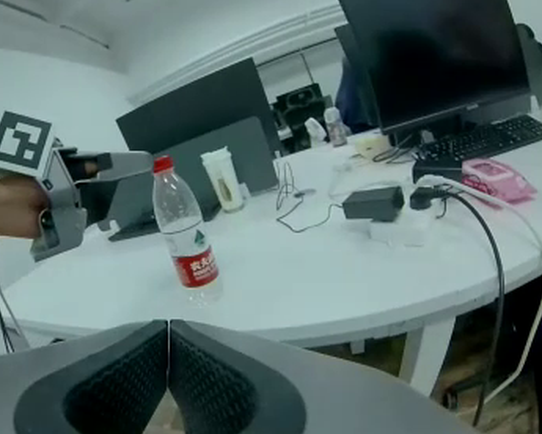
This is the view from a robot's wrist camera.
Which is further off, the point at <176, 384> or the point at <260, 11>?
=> point at <260, 11>
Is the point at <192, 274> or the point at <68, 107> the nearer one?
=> point at <192, 274>
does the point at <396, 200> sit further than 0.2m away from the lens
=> Yes
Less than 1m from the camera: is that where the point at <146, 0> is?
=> No
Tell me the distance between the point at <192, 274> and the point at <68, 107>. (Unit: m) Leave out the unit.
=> 2.45
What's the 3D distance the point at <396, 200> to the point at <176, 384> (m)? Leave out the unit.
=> 0.38
